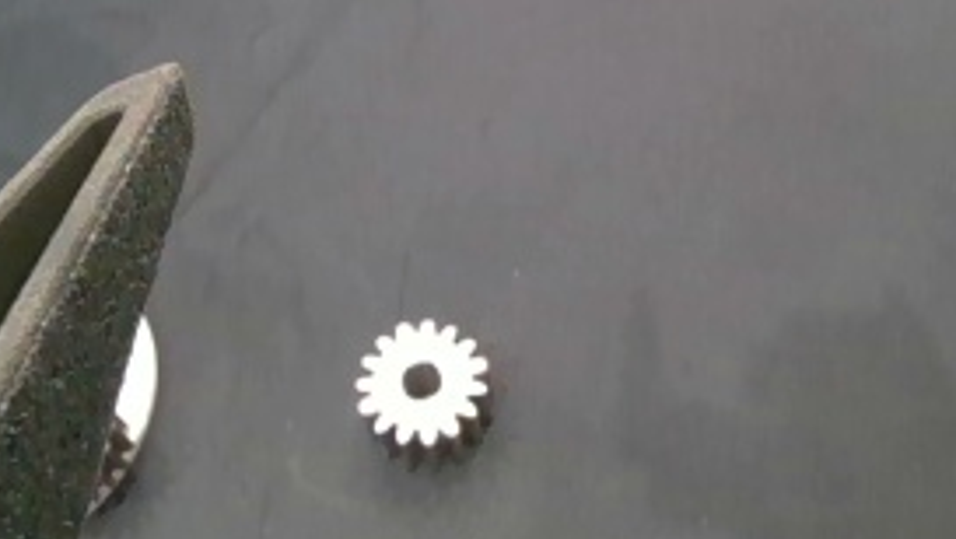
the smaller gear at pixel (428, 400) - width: 4.8 centimetres
